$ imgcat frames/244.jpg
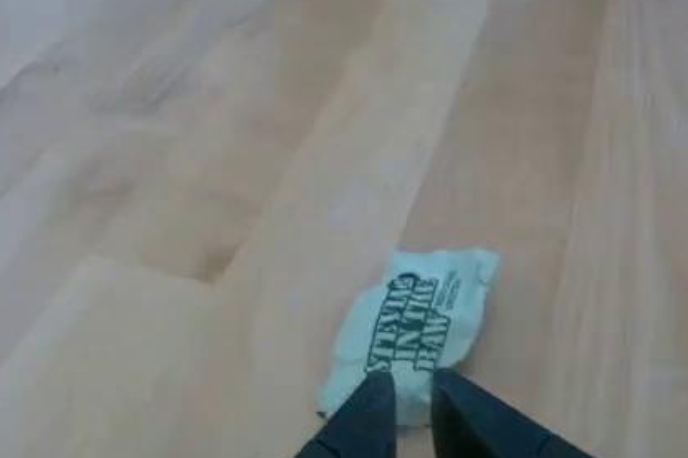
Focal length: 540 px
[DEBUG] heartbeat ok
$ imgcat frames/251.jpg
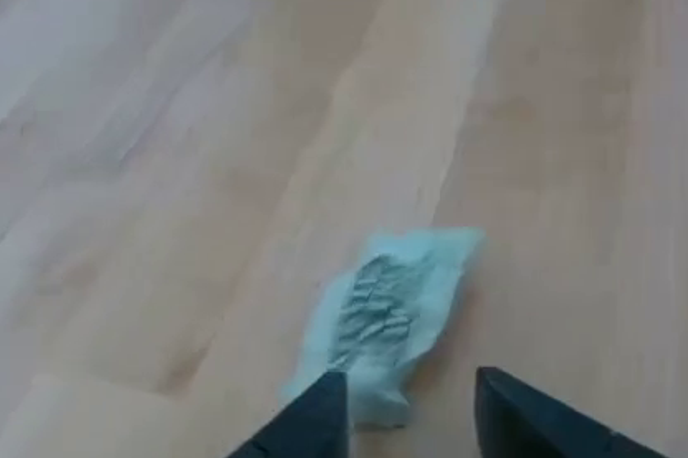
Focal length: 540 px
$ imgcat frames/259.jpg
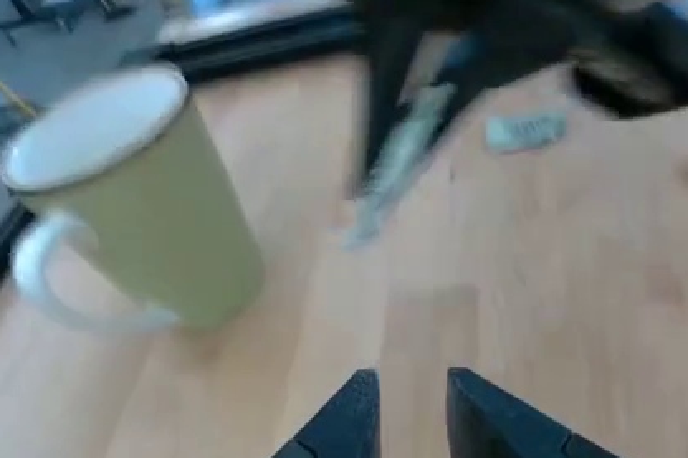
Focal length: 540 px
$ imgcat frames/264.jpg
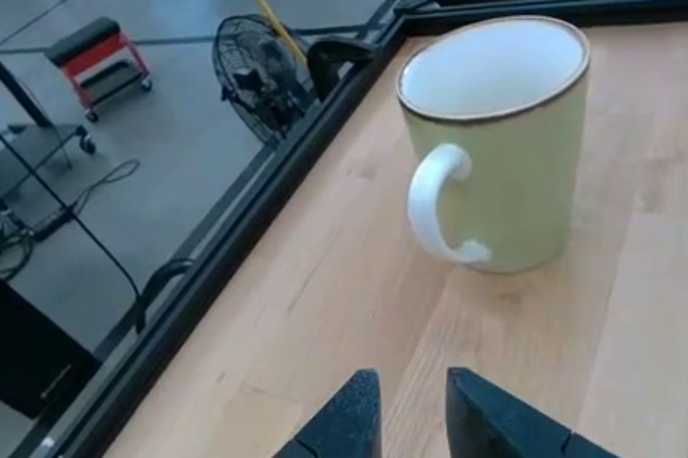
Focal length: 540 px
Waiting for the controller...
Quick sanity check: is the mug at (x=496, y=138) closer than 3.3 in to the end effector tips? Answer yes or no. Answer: no
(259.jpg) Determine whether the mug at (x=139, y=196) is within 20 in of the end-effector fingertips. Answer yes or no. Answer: yes
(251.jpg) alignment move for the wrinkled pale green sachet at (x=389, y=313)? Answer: 0.1 in left; 0.3 in up
